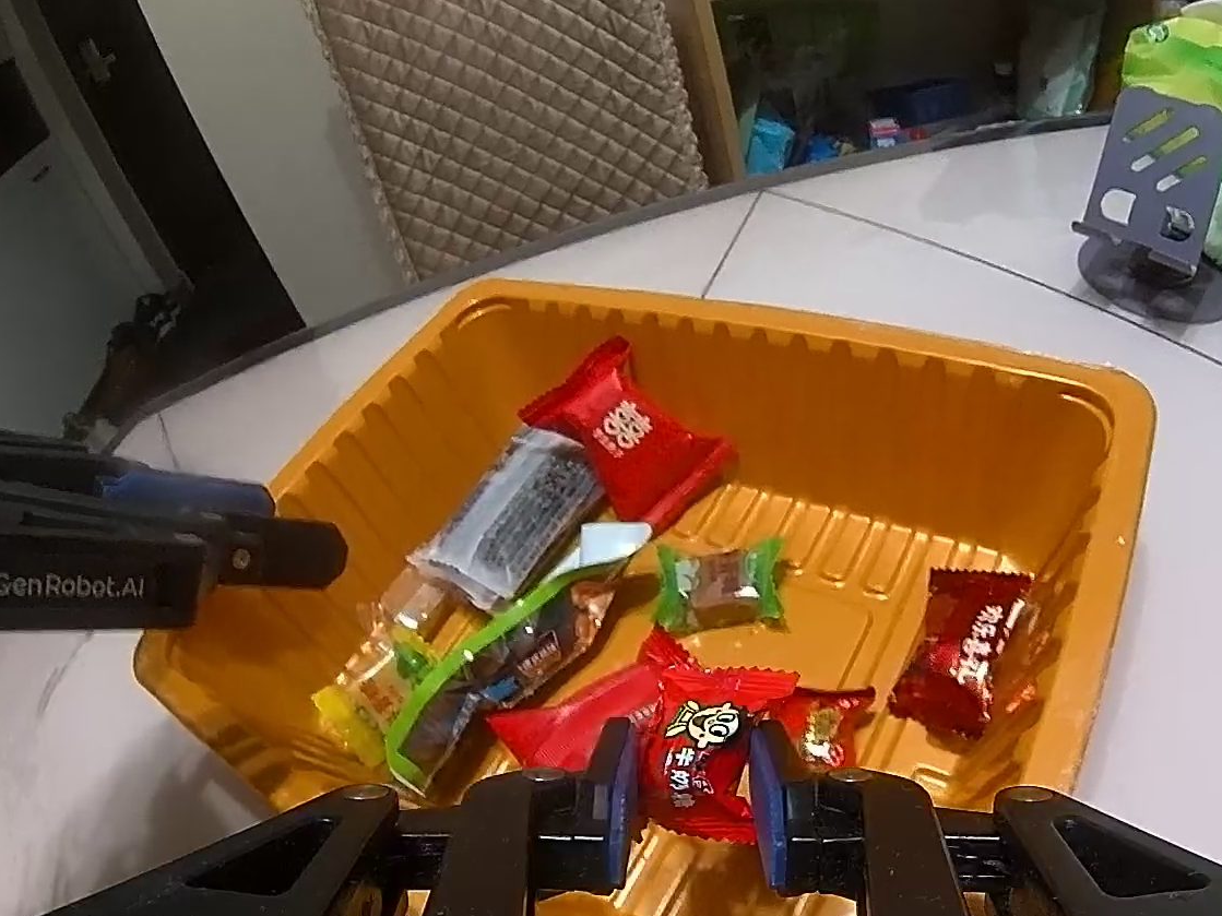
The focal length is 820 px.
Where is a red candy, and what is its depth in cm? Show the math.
Location: (651, 465)
Opposite edges: (570, 377), (694, 498)
Span in the image = √((694 - 570)² + (498 - 377)²) = 173 px
Actual span ≈ 6.4 cm
Distance = focal length × actual span / span in the image = 820 × 6.4 / 173 = 30.3 cm
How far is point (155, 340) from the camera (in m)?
2.292
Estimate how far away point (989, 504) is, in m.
0.256
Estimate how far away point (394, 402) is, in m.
0.299
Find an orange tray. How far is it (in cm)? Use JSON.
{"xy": [893, 455], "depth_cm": 26.5}
